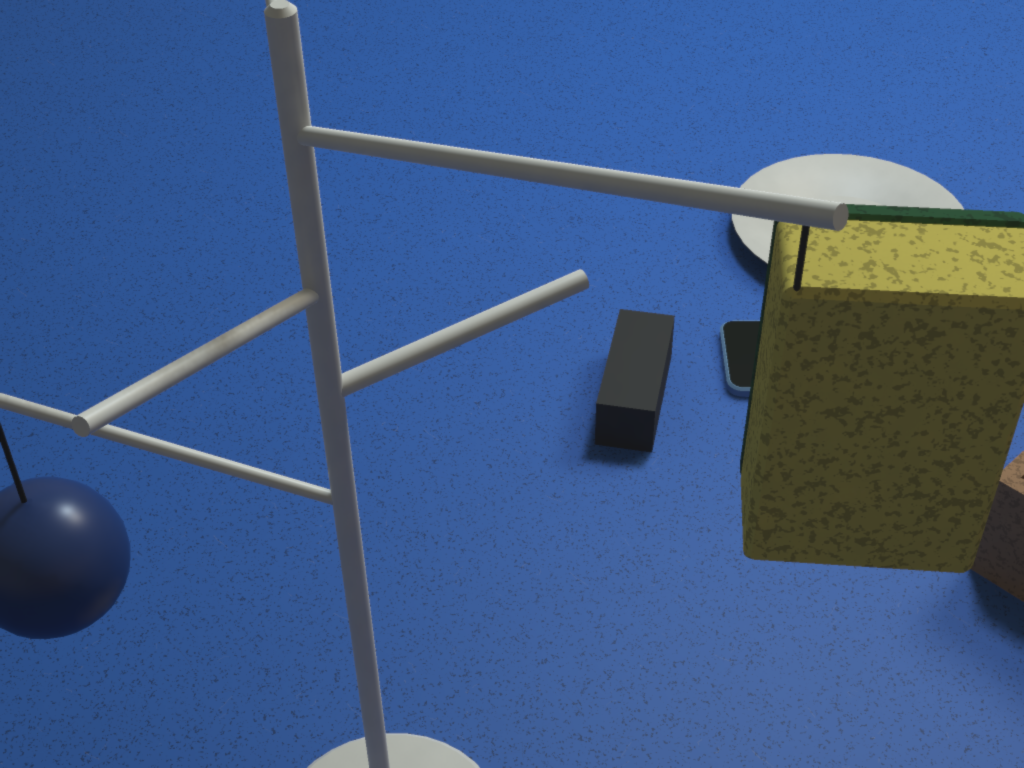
[request] Distance from camera: which is greater, the block at pixel (634,380) or the sponge at pixel (884,389)?
[reply] the block
[request] Is the separation between the spot at (45,525) and the camera under 0.3 meters? Return a boolean.
[reply] false
[request] I'd like the distance from the camera to the spot at (862,185).
[reply] approximately 1.13 meters
[request] how far the spot at (862,185) from the ball at pixel (59,558)
[reply] approximately 0.76 meters
